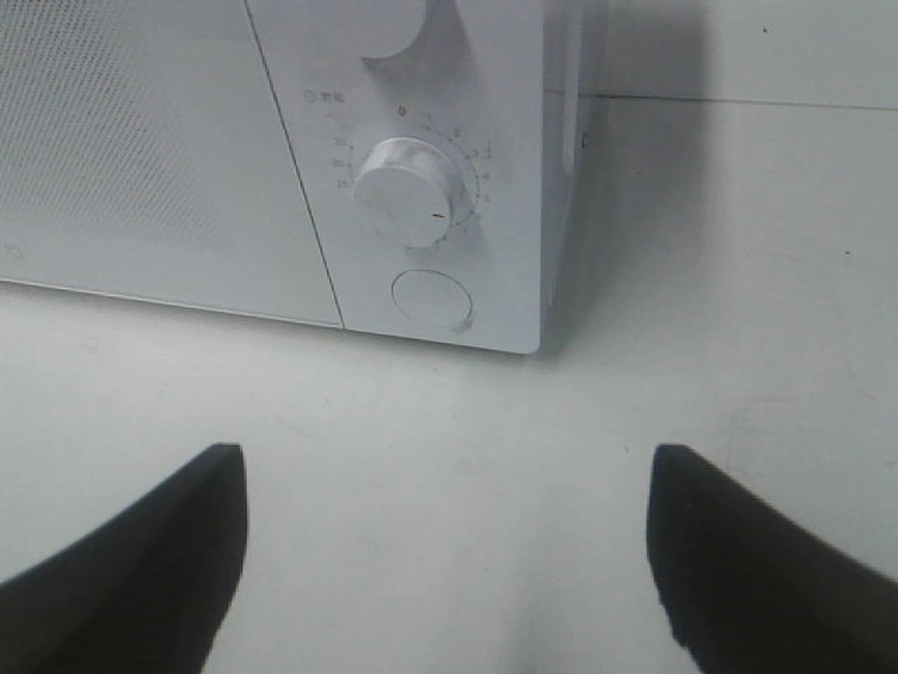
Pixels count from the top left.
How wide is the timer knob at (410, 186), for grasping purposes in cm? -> ~3.6 cm
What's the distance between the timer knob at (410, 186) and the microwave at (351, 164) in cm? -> ~3.3 cm
